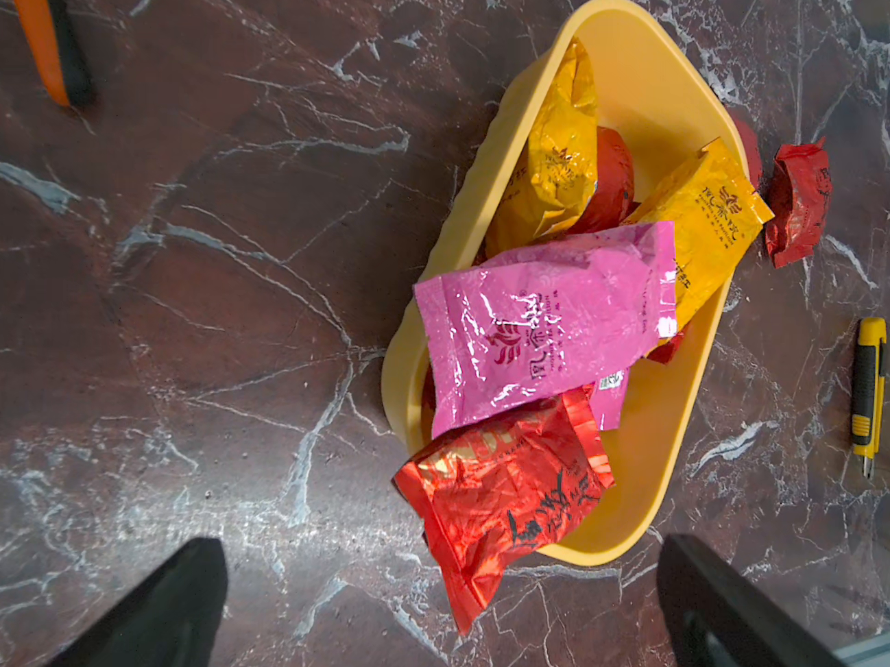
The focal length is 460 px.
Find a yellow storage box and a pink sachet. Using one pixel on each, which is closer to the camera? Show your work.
Yellow storage box: at (663, 109), depth ≈ 27.6 cm
Pink sachet: at (544, 320), depth ≈ 16.9 cm
Compare the depths: 16.9 < 27.6
Closer to the camera: pink sachet
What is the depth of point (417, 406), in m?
0.176
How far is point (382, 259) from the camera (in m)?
0.238
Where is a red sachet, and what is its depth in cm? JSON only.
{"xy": [503, 486], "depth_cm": 16.4}
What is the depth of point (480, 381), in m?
0.163
